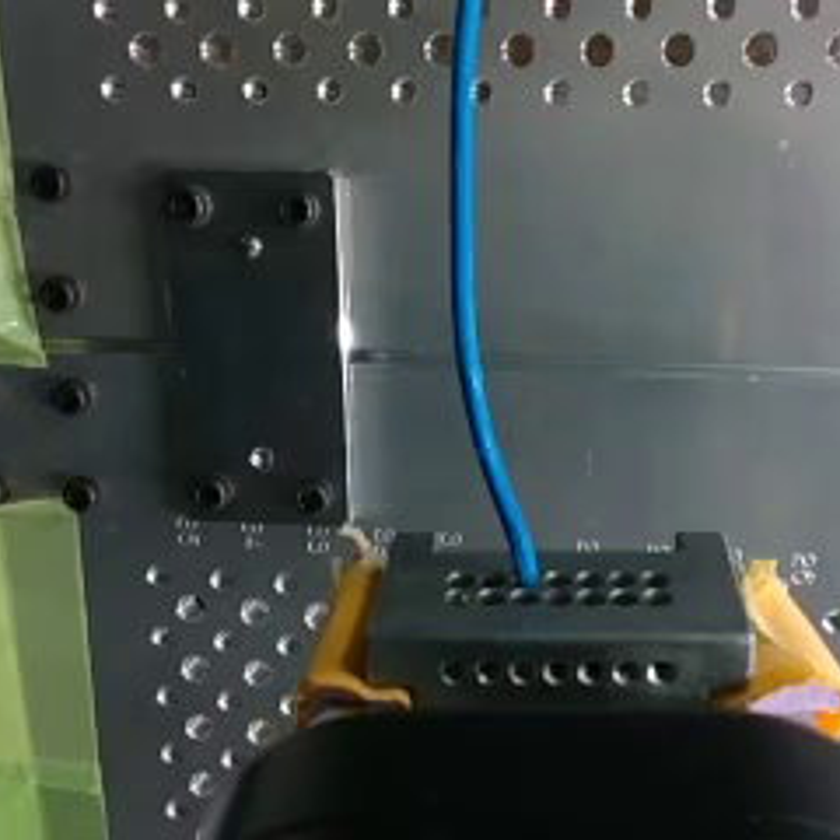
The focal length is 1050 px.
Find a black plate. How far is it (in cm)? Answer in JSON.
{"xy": [253, 351], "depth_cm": 29.4}
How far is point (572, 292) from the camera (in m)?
0.28
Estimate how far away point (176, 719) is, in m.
0.33
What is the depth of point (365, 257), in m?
0.29
